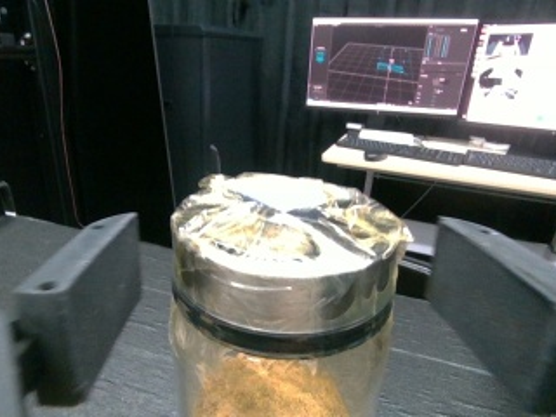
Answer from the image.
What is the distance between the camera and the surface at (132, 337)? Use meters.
0.21 meters
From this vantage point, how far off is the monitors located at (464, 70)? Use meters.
1.60 meters
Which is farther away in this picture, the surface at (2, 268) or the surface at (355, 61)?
the surface at (355, 61)
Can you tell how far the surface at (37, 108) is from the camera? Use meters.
1.24 meters
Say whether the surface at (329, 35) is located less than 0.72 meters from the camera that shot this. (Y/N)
N
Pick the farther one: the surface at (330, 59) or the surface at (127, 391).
the surface at (330, 59)
